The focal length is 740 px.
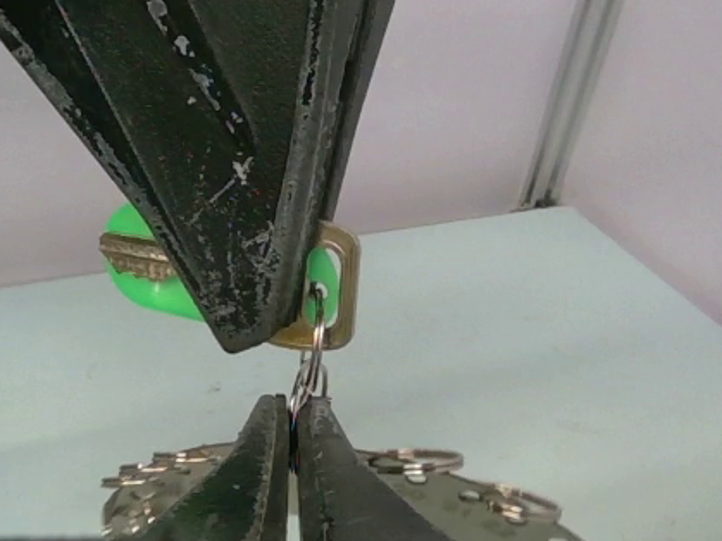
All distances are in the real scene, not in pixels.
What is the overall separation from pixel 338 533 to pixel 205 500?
19mm

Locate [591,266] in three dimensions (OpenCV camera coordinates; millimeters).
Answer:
(227, -3, 760)

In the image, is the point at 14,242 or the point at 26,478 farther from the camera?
the point at 14,242

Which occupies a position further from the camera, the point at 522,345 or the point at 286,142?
the point at 522,345

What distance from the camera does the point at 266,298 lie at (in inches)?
4.91

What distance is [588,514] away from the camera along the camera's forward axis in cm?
49.9

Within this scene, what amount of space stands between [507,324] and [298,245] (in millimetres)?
559

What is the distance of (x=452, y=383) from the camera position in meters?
0.59

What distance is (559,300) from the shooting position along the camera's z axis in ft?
2.31

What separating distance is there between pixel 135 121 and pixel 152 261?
2.7 centimetres

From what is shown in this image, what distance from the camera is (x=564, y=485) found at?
1.698 ft

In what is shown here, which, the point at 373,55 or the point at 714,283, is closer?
the point at 373,55

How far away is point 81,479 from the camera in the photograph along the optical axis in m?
0.46

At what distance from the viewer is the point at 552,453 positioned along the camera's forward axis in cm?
54.1

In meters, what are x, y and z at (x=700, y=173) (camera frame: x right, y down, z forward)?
(0.310, -0.088, 0.716)

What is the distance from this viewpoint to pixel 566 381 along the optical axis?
610 mm

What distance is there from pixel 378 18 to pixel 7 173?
60.2 cm

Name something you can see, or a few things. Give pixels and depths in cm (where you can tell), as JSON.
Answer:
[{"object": "small split ring", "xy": [309, 374]}, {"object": "green-tagged key", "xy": [336, 293], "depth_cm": 13.0}]
